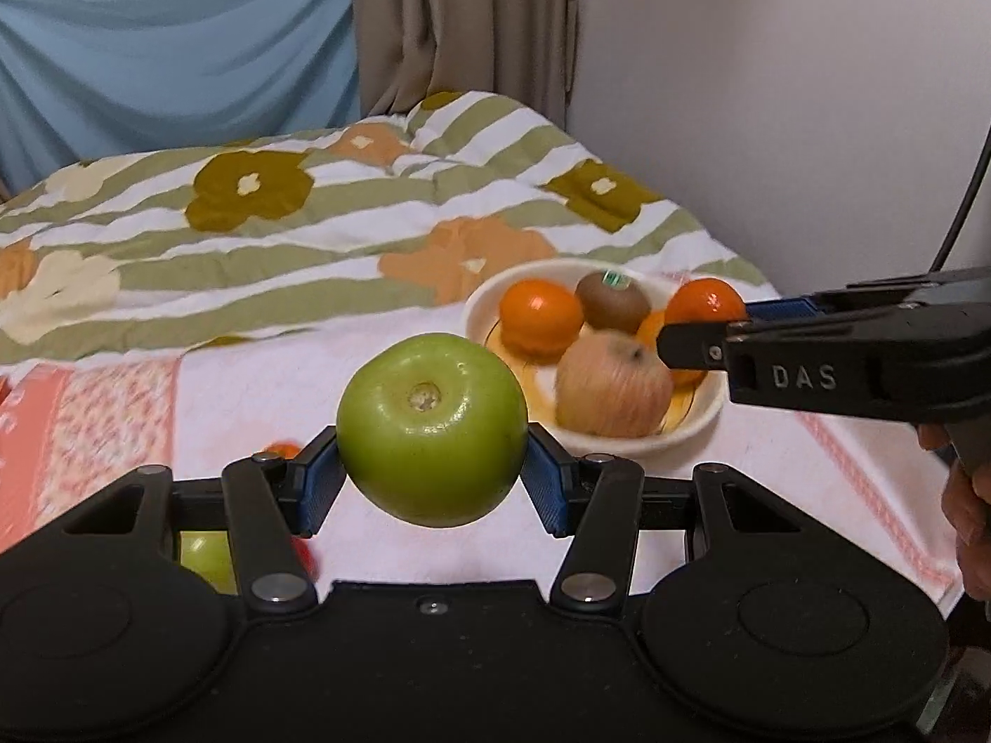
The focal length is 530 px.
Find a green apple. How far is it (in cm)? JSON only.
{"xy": [432, 418], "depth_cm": 12.1}
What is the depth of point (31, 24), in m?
0.948
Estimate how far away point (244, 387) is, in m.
0.367
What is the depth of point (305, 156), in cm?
98.6
